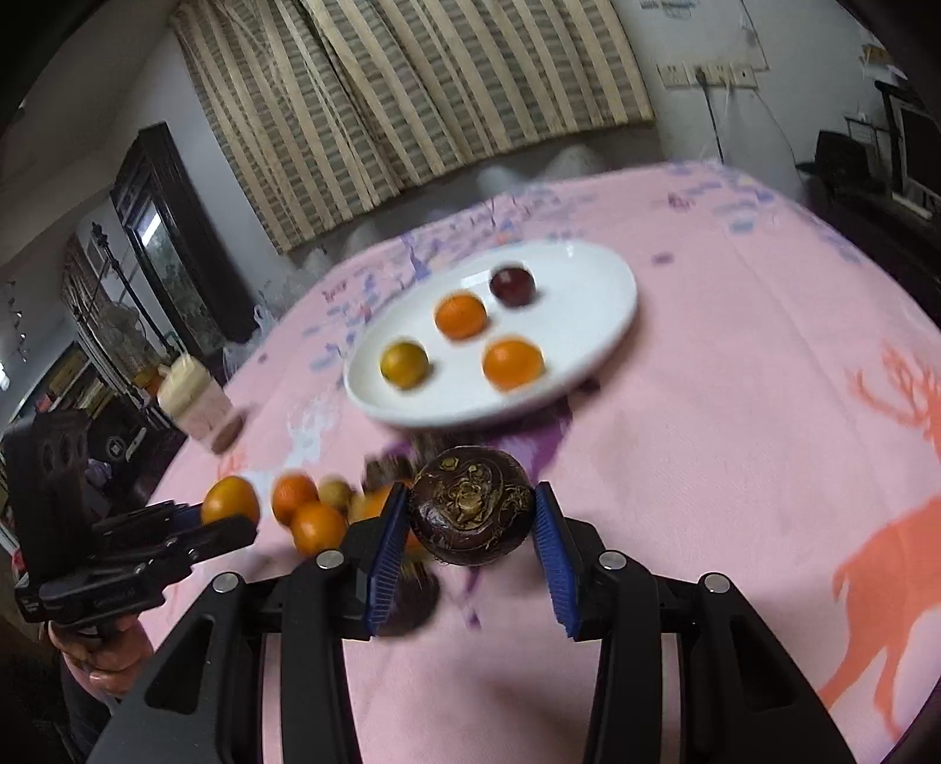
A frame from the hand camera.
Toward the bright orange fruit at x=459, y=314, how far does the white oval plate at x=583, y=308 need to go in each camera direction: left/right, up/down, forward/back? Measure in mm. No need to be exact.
103 to the left, 3 down, 16 forward
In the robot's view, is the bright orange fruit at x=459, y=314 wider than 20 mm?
Yes.
